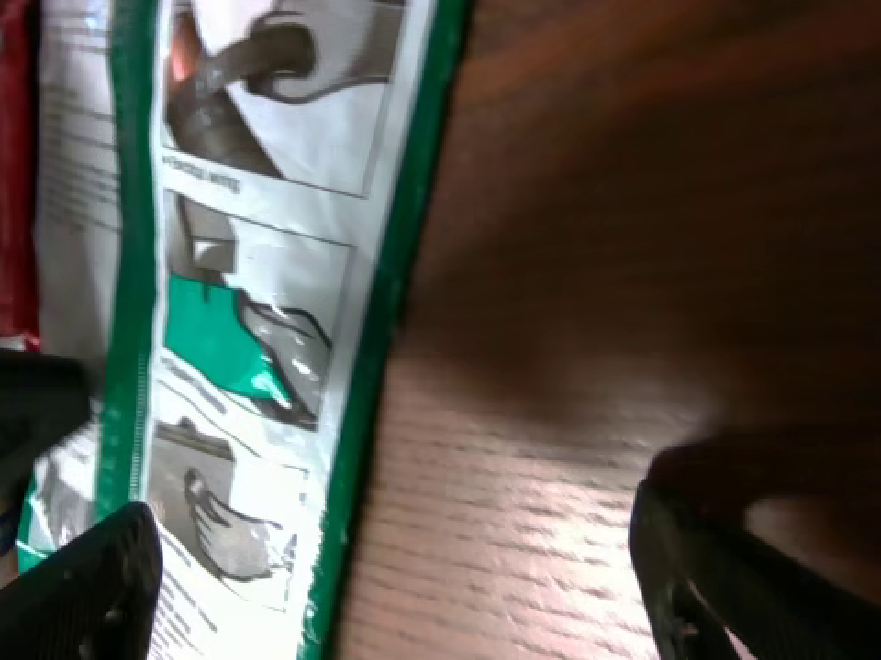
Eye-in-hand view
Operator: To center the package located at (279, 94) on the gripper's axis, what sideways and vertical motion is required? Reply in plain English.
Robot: The alignment correction needed for the package located at (279, 94) in gripper coordinates is 0.020 meters left and 0.064 meters up.
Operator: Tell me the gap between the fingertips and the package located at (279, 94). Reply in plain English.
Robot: The Euclidean distance from the gripper fingertips to the package located at (279, 94) is 0.084 meters.
